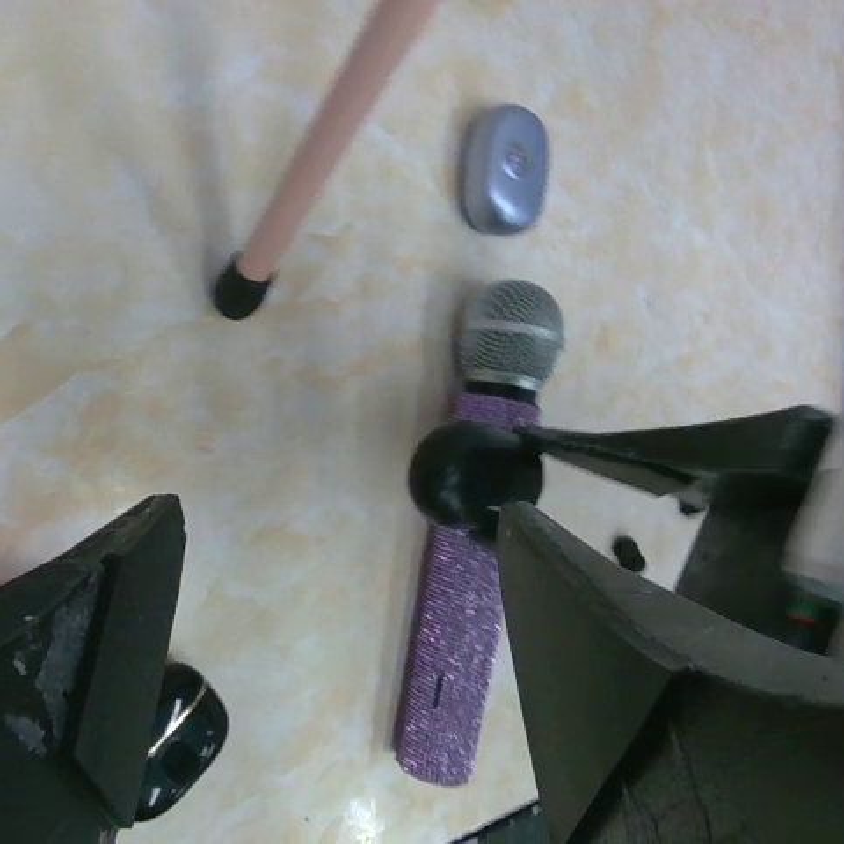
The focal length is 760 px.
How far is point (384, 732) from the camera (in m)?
0.368
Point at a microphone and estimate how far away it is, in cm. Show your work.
Position in the image: (510, 341)
Endpoints: (405, 771), (522, 282)
Apparent span = sqrt((522 - 405)^2 + (771 - 282)^2) = 503 px
Physical span: about 23.3 cm
Distance = focal length * physical span / apparent span = 760 * 23.3 / 503 = 35.2 cm
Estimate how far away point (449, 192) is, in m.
0.376
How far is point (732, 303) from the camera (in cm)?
57.4
